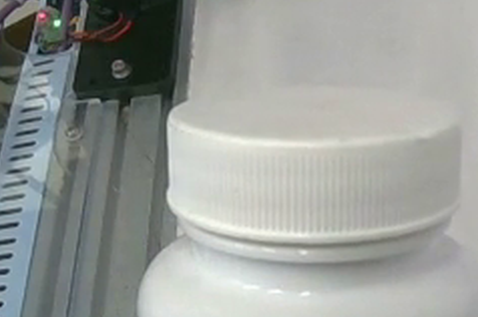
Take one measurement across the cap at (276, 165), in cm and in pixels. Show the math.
True size ≈ 3.6 cm
Edges: (169, 165), (458, 165)
Size in pixels = 458 − 169 = 289 px
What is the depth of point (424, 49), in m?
0.515
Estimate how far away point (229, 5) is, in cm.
56.6
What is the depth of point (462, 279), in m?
0.100
